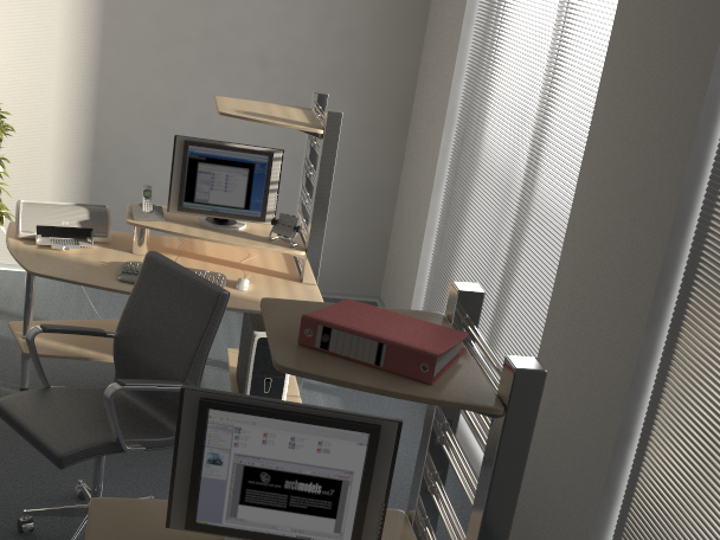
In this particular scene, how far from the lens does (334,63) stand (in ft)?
21.6

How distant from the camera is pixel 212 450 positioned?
2.46m

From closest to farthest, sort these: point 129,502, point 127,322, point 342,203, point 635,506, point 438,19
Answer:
point 129,502 < point 635,506 < point 127,322 < point 438,19 < point 342,203

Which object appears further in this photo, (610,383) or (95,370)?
(95,370)

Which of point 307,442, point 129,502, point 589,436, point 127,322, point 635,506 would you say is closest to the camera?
point 307,442

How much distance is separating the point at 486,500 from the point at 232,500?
624 mm

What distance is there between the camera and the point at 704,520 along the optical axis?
10.1 feet

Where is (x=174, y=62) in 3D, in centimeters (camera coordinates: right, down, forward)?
(-112, -126, 641)

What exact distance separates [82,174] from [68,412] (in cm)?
300

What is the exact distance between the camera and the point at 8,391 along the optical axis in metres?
5.10

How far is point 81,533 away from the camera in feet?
12.9

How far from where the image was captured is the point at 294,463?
246cm

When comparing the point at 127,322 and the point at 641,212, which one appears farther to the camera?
the point at 127,322

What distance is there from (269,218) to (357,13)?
195cm

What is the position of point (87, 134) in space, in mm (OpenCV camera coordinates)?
(-1664, -826, 6466)

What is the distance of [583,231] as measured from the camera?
156 inches

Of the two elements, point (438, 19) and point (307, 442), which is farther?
point (438, 19)

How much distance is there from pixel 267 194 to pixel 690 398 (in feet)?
8.15

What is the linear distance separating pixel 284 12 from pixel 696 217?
3.73 m

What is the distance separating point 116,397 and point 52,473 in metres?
0.60

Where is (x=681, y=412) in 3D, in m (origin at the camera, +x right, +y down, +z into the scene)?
(1.01, 0.45, 3.28)

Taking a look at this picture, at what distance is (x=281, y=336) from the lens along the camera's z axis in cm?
237

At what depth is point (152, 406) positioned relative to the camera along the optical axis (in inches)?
159
